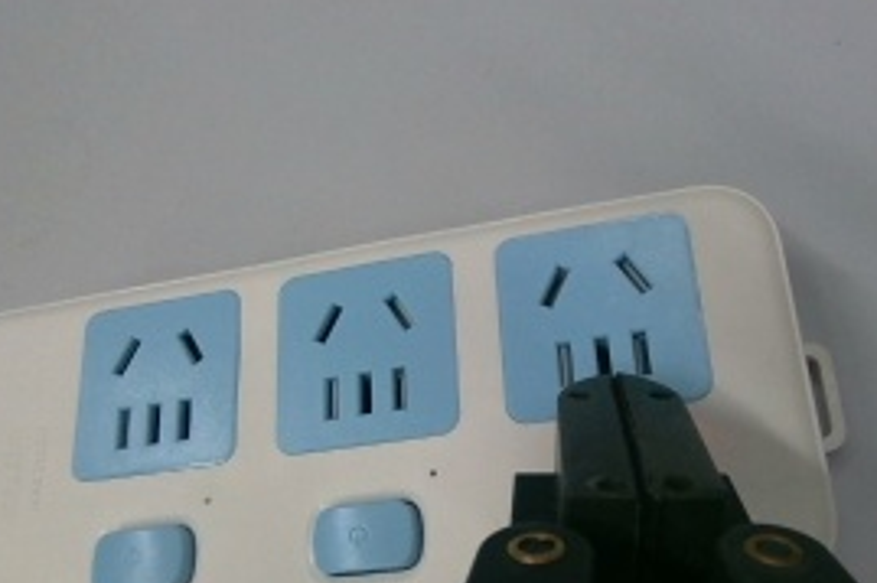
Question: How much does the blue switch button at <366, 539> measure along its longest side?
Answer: Around 18 millimeters long.

